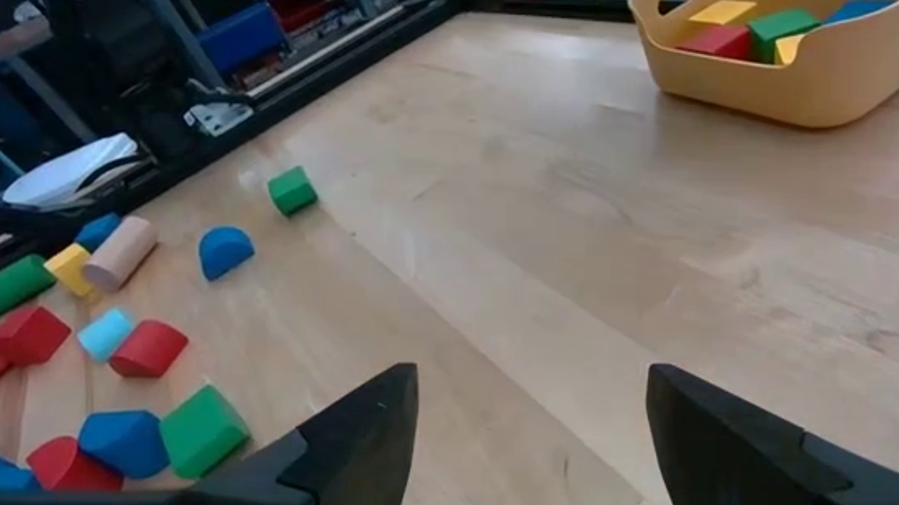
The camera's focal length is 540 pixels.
Q: Always grabbing the leftmost remaining item in view, which of the small green cube at (291, 189) or the red block at (31, 332) gets picked second?
A: The small green cube.
Q: Scanning the photo from the right edge inward, does the red block at (31, 332) show up later than the small green cube at (291, 189)?
A: Yes.
Q: Turning the photo upside down by flipping it top to bottom, on which side would the yellow bin at (867, 53) appear, right or left?
A: Right.
